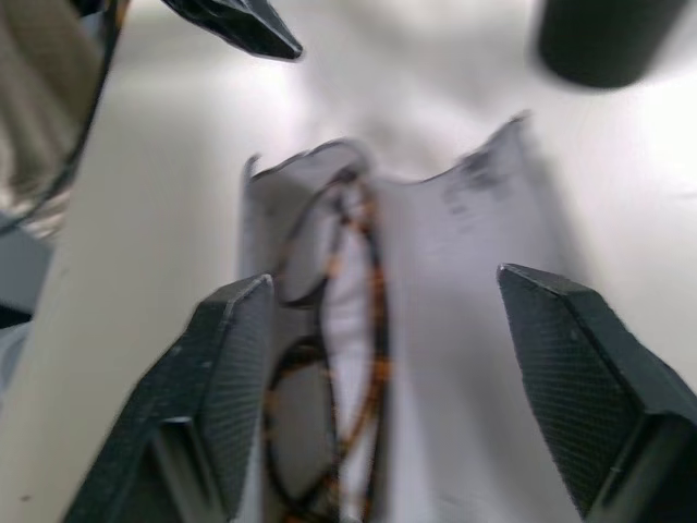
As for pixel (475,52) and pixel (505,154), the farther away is pixel (475,52).
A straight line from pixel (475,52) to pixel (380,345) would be 6.7 in long.
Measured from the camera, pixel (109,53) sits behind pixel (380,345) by 4.9 in.
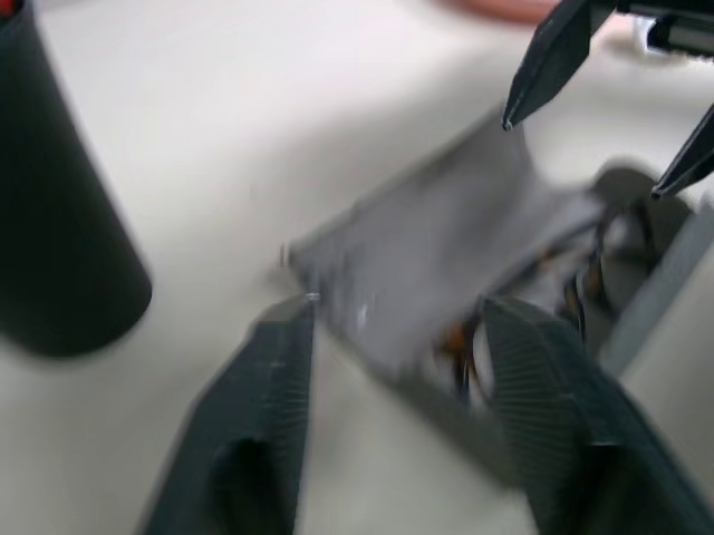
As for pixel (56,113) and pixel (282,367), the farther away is pixel (56,113).
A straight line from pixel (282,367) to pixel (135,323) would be 5.3 in long.
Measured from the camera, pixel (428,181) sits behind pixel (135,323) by 1.9 in.
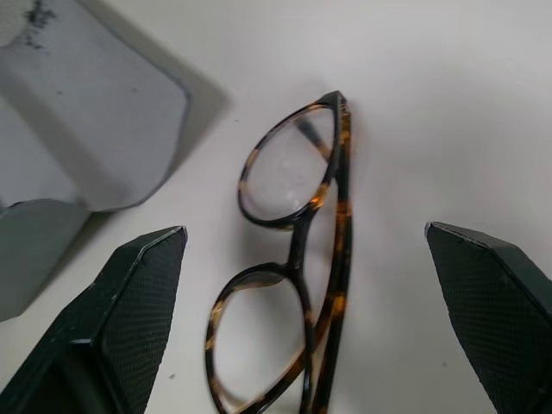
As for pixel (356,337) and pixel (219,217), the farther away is pixel (219,217).
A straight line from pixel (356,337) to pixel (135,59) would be 6.6 in long.
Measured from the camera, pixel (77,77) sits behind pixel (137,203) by 1.2 in.
